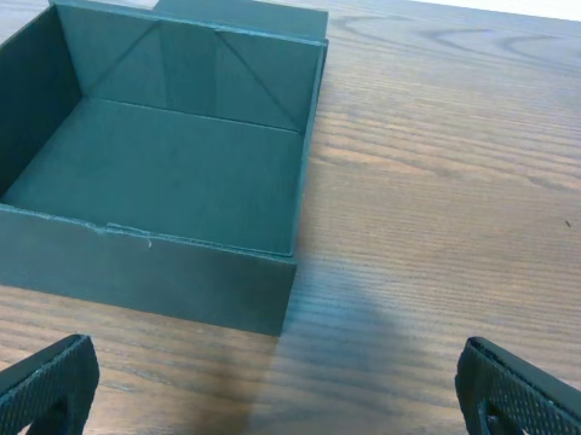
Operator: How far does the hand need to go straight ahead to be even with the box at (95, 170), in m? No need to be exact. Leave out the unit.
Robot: 0.20
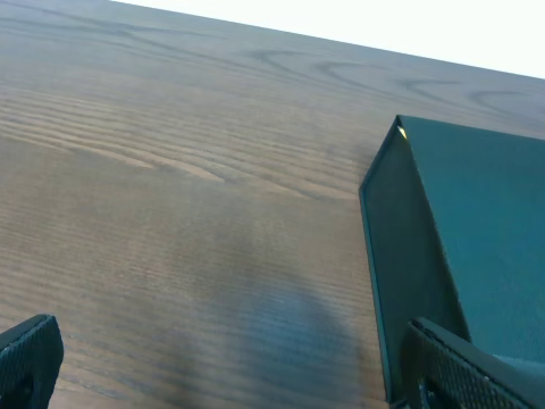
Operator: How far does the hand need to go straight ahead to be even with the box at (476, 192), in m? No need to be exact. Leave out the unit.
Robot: 0.13
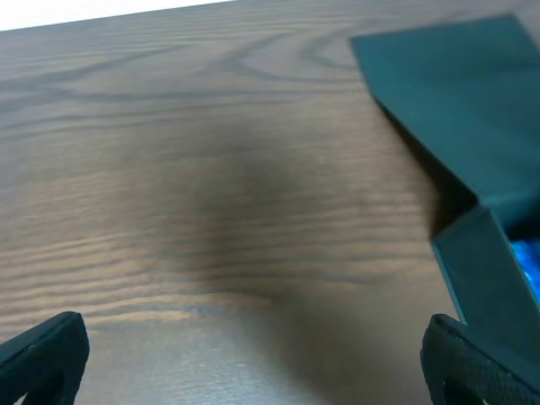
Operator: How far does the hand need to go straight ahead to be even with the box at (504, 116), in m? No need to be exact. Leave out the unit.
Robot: 0.25
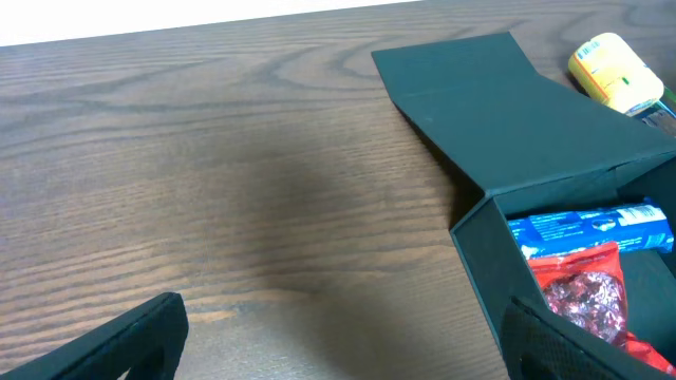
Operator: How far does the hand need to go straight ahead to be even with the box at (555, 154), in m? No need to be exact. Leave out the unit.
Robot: 0.20
